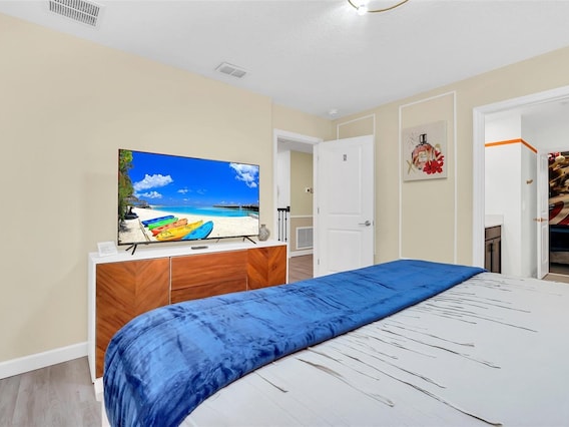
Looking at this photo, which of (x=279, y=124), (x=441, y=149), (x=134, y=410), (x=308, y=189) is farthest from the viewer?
(x=308, y=189)

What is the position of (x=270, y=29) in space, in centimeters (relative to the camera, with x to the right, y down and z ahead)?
(-10, -141, 219)

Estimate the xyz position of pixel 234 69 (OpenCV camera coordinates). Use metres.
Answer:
(-0.49, -1.41, 2.80)

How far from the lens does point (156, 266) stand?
2.10 m

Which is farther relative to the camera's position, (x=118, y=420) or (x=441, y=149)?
(x=441, y=149)

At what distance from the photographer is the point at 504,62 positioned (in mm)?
2692

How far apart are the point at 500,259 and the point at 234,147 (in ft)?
12.7

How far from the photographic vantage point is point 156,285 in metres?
2.10

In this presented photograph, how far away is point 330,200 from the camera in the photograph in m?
4.13

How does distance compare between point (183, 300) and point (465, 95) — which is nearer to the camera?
point (183, 300)

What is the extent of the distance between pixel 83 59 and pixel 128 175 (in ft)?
3.34

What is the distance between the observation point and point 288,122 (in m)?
3.88

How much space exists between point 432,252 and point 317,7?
271 cm

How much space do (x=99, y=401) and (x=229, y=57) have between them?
2.76m

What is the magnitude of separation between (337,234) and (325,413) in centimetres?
357

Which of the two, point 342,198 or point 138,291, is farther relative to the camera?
point 342,198

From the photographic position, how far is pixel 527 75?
2637mm

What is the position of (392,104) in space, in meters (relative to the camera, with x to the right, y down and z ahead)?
(1.38, -1.39, 3.65)

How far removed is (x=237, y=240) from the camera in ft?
10.3

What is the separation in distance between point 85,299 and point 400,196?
3.44 meters

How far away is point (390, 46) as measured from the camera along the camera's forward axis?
2.41 metres

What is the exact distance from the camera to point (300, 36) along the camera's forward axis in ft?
7.48

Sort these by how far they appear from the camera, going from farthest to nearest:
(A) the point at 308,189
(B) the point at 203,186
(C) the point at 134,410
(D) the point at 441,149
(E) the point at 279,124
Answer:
(A) the point at 308,189 > (E) the point at 279,124 > (D) the point at 441,149 > (B) the point at 203,186 > (C) the point at 134,410
